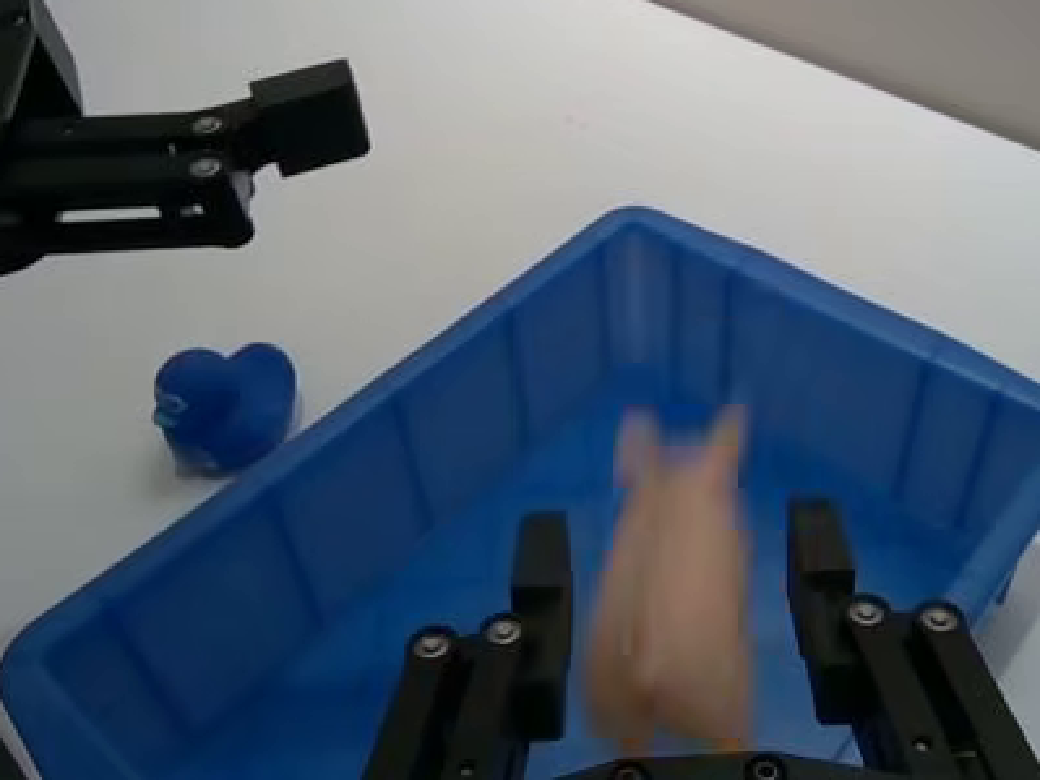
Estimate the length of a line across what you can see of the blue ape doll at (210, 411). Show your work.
Real span: about 4.7 cm
Edges: (154, 417), (294, 404)
Apparent span = sqrt((294 - 154)^2 + (417 - 404)^2) = 141 px
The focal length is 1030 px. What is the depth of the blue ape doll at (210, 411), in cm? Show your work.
Depth = focal length * real span / apparent span = 1030 * 4.7 / 141 = 34.3 cm
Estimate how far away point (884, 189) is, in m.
0.51
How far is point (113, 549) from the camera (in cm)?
34.9
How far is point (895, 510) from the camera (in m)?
0.35
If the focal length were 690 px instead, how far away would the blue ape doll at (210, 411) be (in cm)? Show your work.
Depth = focal length * real span / apparent span = 690 * 4.7 / 141 = 23.0 cm
